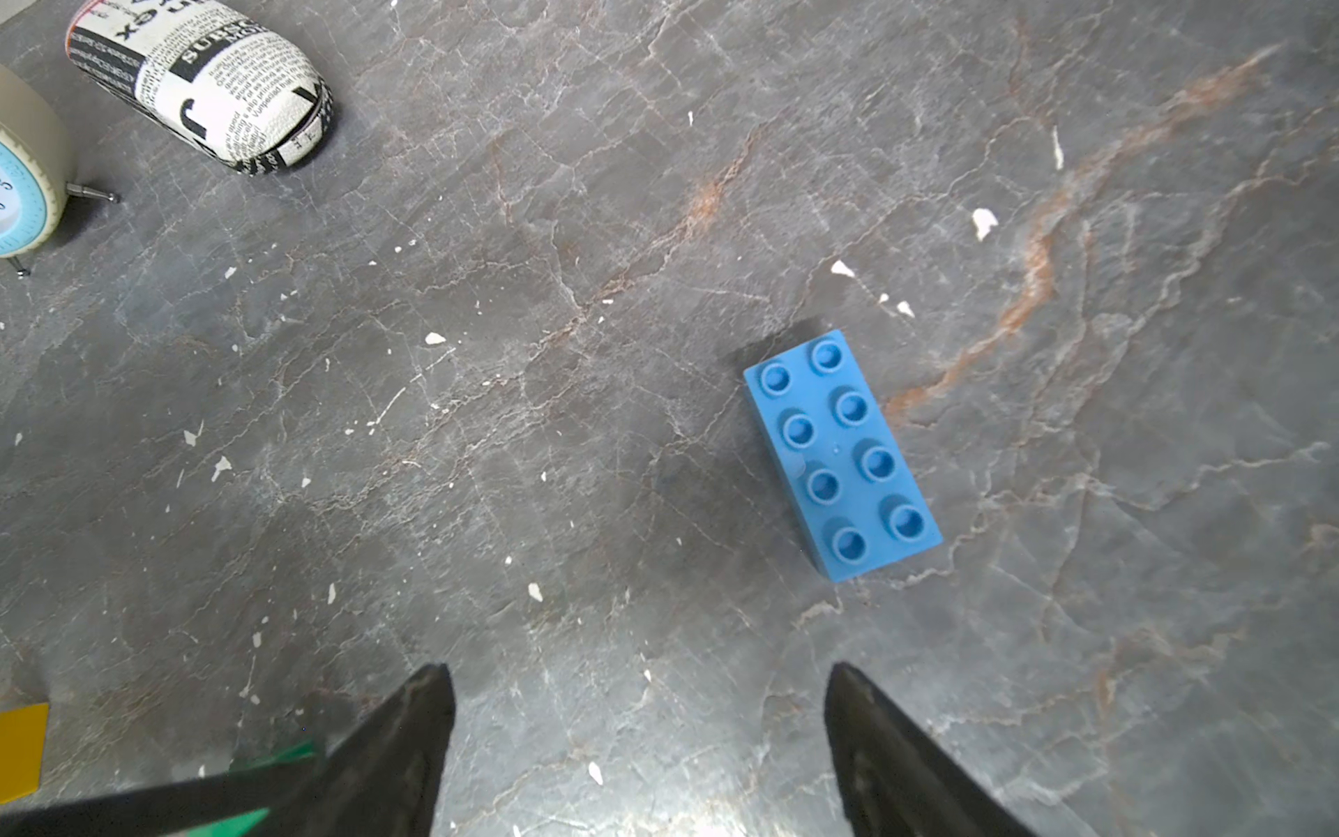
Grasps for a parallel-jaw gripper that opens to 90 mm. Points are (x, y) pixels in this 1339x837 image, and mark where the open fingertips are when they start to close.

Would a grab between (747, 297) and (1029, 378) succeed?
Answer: No

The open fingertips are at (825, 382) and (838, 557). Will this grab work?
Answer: No

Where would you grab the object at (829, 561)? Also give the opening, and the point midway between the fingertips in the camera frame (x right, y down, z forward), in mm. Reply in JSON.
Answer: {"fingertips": [[746, 491], [909, 422]], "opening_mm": 55, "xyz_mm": [58, 12, 150]}

